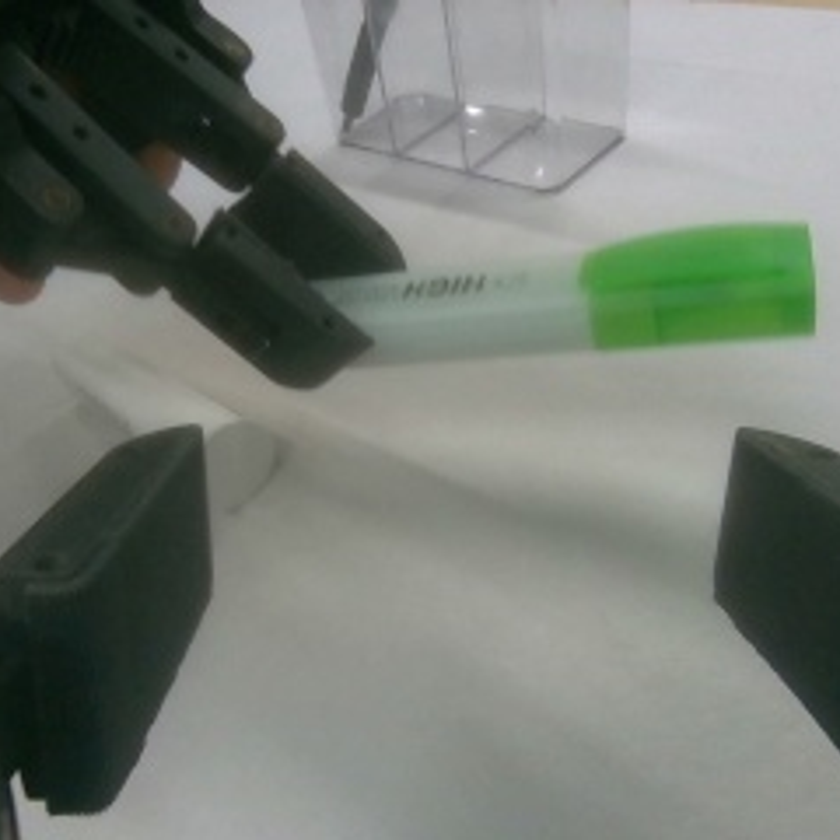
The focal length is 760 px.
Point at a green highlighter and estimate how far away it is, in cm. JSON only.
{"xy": [701, 285], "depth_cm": 14.0}
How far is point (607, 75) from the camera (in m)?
0.296
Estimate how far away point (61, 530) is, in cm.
7.3
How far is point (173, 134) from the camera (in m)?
0.179
